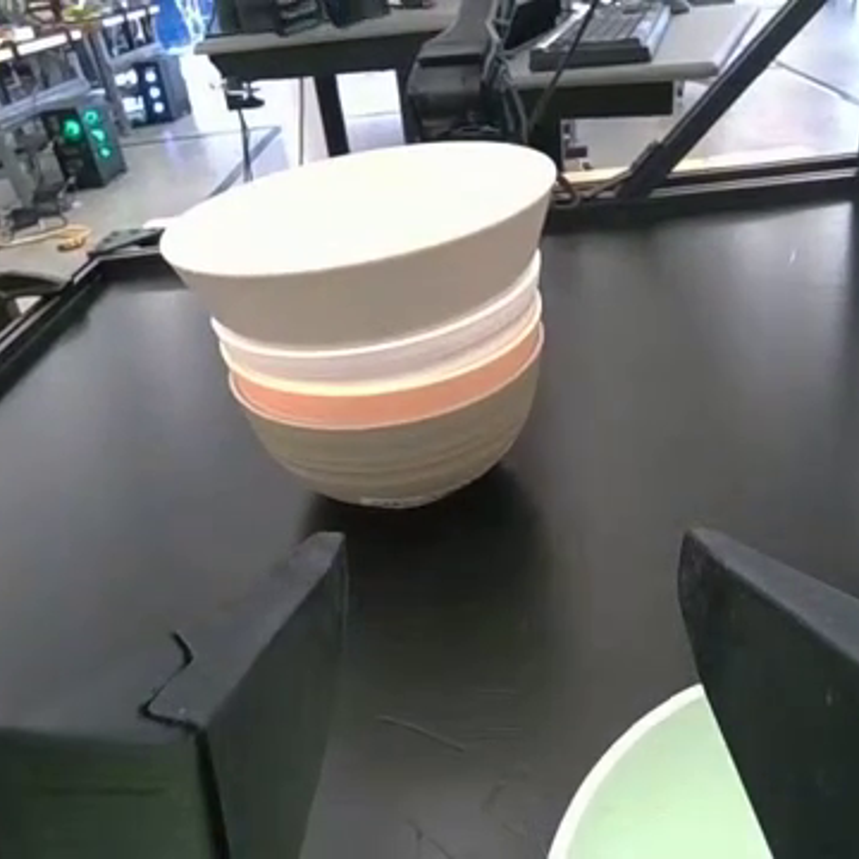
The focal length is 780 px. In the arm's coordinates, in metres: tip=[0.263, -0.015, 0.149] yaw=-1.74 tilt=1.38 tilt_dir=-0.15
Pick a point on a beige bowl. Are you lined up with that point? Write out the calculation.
Beige bowl: at (402, 464)
Going straight down, the gripper lands: below the picture
Error right in the picture: about -0.041 m
Error up in the picture: about 0.189 m
Picture right, in the arm's axes = (cos(yaw), sin(yaw)) = (cos(-1.74), sin(-1.74)) = (-0.168, -0.986)
Picture up, in the arm's axes = (-sin(yaw), cos(yaw)) = (0.986, -0.168)
Move = error right * picture right + error up * picture up = -0.041 * (-0.168, -0.986) + 0.189 * (0.986, -0.168) = (0.193, 0.009) m
Goal = tip + move = (0.263, -0.015) + (0.193, 0.009) = (0.456, -0.006) m
Length of the move = sqrt(0.193^2 + 0.009^2) = 0.193 m
Lined up (within 0.02 m)? 0.193 >= 0.02, so no
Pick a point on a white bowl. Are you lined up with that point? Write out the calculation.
White bowl: at (433, 354)
Going straight down, the gripper lands: below the picture
Error right in the picture: about -0.023 m
Error up in the picture: about 0.193 m
Picture right, in the arm's axes = (cos(yaw), sin(yaw)) = (cos(-1.74), sin(-1.74)) = (-0.168, -0.986)
Picture up, in the arm's axes = (-sin(yaw), cos(yaw)) = (0.986, -0.168)
Move = error right * picture right + error up * picture up = -0.023 * (-0.168, -0.986) + 0.193 * (0.986, -0.168) = (0.194, -0.010) m
Goal = tip + move = (0.263, -0.015) + (0.194, -0.010) = (0.457, -0.025) m
Length of the move = sqrt(0.194^2 + (-0.010)^2) = 0.194 m
Lined up (within 0.02 m)? 0.194 >= 0.02, so no
